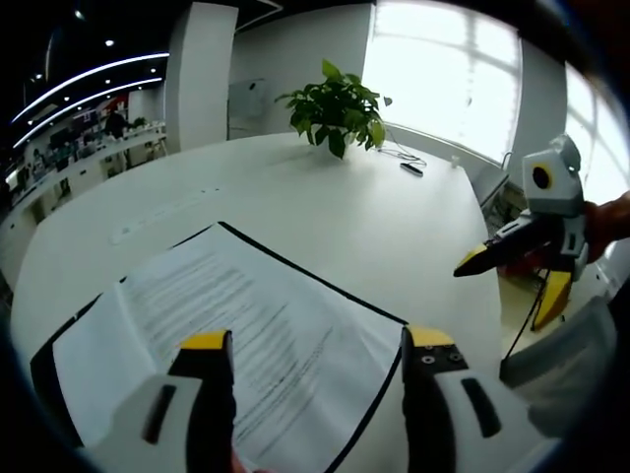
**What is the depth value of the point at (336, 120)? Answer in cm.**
It's 61.4 cm away.

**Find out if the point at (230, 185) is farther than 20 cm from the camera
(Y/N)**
Y.

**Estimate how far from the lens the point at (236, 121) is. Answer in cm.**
The depth is 292.0 cm.

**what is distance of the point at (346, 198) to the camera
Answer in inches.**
Maybe 17.7 in.

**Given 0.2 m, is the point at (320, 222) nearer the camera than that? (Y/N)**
N.

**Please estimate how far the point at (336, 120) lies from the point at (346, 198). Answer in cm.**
Estimated: 34.4 cm.

